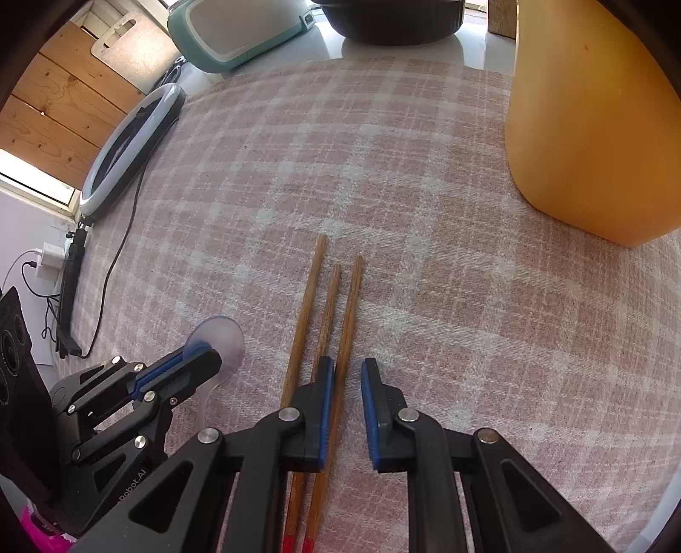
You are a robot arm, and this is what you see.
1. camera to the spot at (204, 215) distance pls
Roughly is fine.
I'd say 0.18 m.
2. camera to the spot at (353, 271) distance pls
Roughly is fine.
I'd say 0.14 m.
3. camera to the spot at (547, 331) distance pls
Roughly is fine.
I'd say 0.10 m.
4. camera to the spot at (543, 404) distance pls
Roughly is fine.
I'd say 0.10 m.
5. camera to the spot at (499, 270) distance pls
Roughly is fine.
I'd say 0.12 m.
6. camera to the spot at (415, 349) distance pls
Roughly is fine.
I'd say 0.12 m.
